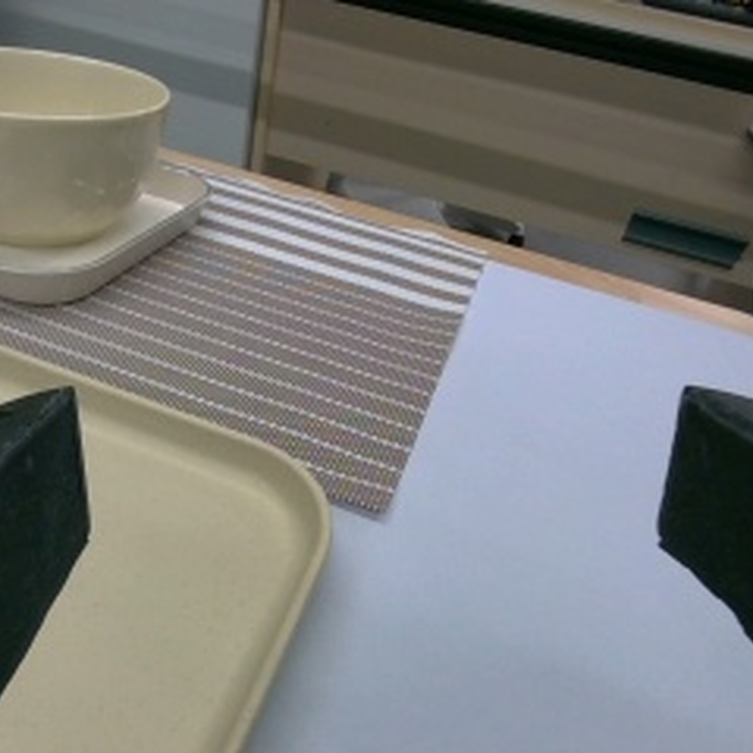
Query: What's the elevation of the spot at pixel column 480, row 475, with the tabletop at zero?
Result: About 0.0 cm
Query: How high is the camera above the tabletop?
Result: About 14.6 cm
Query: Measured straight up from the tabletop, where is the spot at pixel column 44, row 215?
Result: About 2.6 cm
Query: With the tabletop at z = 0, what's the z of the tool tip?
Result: About 7.9 cm
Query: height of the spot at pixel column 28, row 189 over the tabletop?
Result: About 3.8 cm
